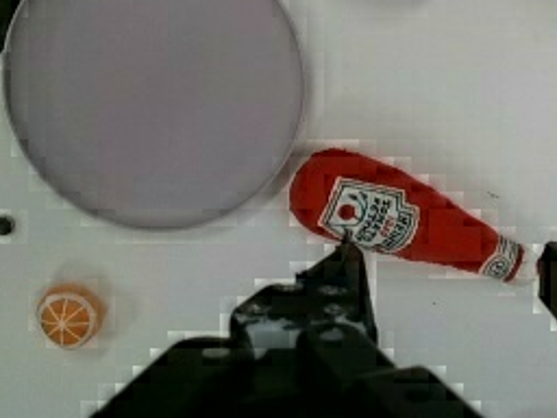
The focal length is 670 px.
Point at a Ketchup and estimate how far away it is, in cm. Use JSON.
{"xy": [392, 214], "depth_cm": 53.1}
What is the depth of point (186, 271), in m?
0.570
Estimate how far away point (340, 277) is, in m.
0.139
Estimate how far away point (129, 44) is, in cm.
54.3
